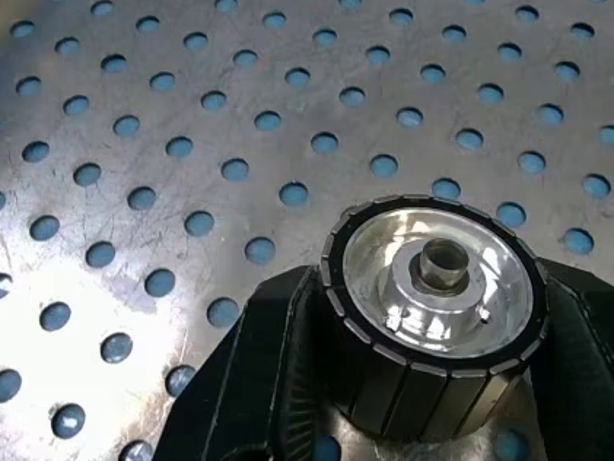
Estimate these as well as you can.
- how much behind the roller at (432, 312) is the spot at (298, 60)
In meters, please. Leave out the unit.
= 0.068
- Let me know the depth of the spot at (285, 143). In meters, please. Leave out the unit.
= 0.138
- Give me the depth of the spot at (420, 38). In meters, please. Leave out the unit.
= 0.153
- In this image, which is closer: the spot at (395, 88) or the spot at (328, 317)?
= spot at (328, 317)
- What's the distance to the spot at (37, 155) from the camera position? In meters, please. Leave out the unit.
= 0.140
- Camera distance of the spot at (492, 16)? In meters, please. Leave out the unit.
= 0.155
